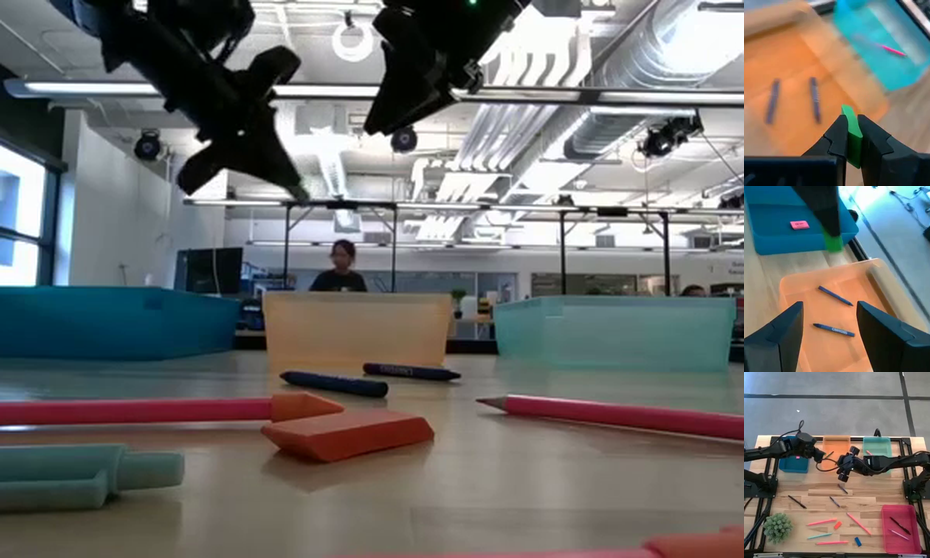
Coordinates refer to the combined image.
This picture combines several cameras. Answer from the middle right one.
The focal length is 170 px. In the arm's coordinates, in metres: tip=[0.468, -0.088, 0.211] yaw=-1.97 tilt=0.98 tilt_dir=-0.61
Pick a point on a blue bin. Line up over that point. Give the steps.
Blue bin: at (787, 230)
Spot straight below the gripper: (784, 358)
Error right in the picture ≈ -0.026 m
Error up in the picture ≈ 0.304 m
Picture right, in the arm's axes = (cos(yaw), sin(yaw)) = (cos(-1.97), sin(-1.97)) = (-0.389, -0.921)
Picture up, in the arm's axes = (-sin(yaw), cos(yaw)) = (0.921, -0.389)
Move = error right · picture right + error up · picture up = -0.026 · (-0.389, -0.921) + 0.304 · (0.921, -0.389) = (0.290, -0.094) m
New position = tip + move = (0.468, -0.088) + (0.290, -0.094) = (0.758, -0.182) m
Distance to move = √(0.290² + (-0.094)²) = 0.305 m
Already lined up (within 0.02 m)? 0.305 ≥ 0.02, so no
